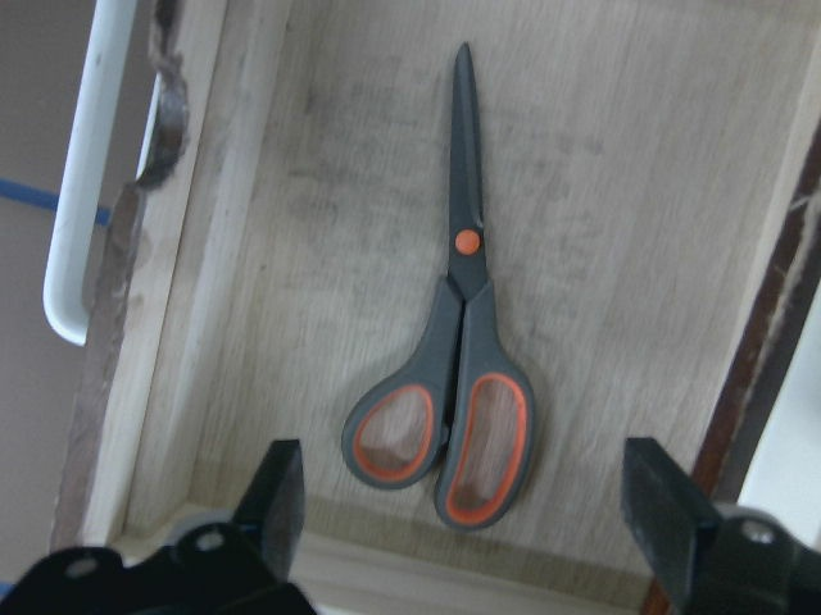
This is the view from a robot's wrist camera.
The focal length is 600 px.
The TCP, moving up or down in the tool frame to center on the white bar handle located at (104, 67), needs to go 11.0cm up.
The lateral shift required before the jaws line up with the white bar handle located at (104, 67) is 12.5cm to the left.
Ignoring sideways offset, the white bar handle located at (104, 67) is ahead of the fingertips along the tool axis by 7.3cm.
